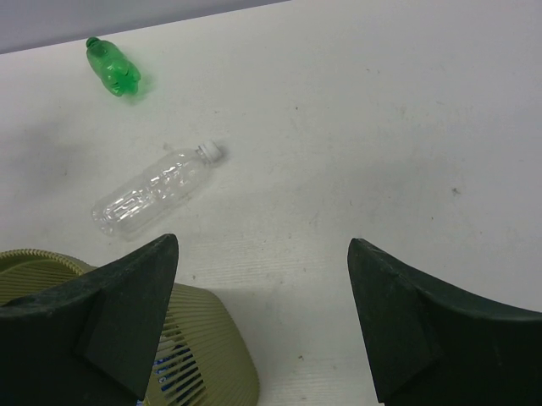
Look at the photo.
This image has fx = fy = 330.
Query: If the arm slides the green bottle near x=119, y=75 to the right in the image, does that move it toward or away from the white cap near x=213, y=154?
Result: toward
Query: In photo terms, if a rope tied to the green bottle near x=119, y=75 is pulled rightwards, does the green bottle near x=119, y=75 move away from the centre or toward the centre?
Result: toward the centre
